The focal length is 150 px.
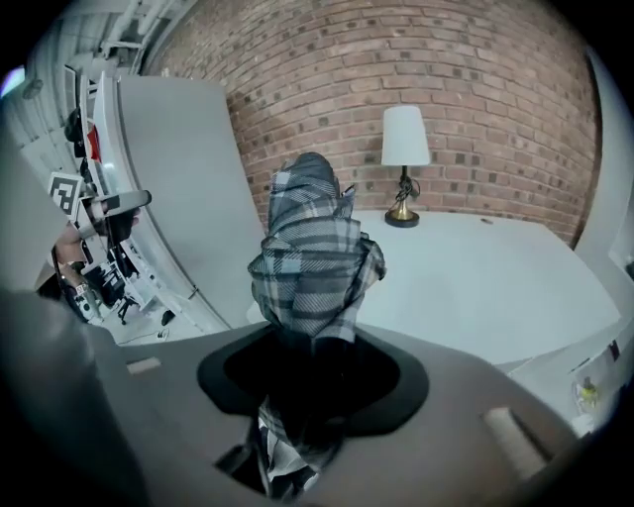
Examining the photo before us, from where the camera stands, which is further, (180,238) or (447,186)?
(447,186)

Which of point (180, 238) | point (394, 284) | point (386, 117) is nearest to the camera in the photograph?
point (394, 284)

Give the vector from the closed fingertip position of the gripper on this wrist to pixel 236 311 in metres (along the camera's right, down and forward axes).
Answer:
(-0.379, 0.255, 0.552)

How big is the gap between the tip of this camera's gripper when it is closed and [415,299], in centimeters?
25.9

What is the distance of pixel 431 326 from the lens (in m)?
0.206

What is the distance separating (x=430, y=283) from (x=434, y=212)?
432 millimetres

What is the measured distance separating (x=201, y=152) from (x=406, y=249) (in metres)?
0.796

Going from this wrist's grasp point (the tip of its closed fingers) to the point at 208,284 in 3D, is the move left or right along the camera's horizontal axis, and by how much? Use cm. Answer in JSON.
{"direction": "left", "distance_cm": 42.3}

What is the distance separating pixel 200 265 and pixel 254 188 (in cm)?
51.3

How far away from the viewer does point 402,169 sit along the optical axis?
0.421m

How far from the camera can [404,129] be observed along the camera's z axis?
0.319 meters

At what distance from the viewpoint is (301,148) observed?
59.1 cm

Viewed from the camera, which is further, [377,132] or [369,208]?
[369,208]

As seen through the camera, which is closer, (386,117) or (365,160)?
(386,117)

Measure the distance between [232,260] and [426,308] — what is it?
2.372 feet

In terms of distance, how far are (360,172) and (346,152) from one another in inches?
3.93

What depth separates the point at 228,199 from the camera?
0.605 m

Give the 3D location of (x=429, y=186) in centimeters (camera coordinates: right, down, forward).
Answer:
(46.7, -25.4, 50.4)

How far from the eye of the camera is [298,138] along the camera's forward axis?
0.569m

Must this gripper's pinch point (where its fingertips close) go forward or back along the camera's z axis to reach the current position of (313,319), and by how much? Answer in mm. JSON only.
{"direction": "back", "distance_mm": 35}

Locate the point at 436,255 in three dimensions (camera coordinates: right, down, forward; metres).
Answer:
(0.320, 0.019, 0.336)

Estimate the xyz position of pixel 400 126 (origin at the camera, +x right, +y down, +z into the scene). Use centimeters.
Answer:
(24.1, -34.6, 32.1)

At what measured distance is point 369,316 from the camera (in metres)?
0.253

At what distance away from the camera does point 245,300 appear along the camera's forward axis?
719 millimetres

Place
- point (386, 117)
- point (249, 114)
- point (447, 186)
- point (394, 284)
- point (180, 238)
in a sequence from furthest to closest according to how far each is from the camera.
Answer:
point (249, 114), point (447, 186), point (180, 238), point (386, 117), point (394, 284)

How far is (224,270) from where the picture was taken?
0.604 metres

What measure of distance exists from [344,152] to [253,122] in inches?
18.54
